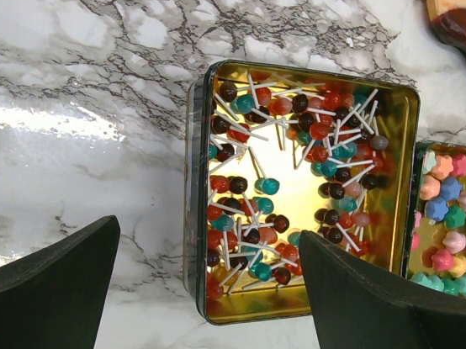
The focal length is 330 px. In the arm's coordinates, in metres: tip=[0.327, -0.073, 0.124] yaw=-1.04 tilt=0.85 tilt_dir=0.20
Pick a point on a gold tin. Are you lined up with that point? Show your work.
Gold tin: at (297, 200)
Going straight down, the gripper lands at: (163, 212)
Offset right in the picture: about 0.114 m
Offset up in the picture: about 0.005 m
Picture right, in the arm's axes = (cos(yaw), sin(yaw)) = (cos(-1.04), sin(-1.04)) = (0.506, -0.862)
Picture up, in the arm's axes = (-sin(yaw), cos(yaw)) = (0.862, 0.506)
Move = offset right * picture right + offset up * picture up = 0.114 * (0.506, -0.862) + 0.005 * (0.862, 0.506) = (0.062, -0.096) m
New position = tip + move = (0.327, -0.073) + (0.062, -0.096) = (0.389, -0.169) m
Distance to move = sqrt(0.062^2 + (-0.096)^2) = 0.114 m
Lined up (within 0.02 m)? 0.114 >= 0.02, so no
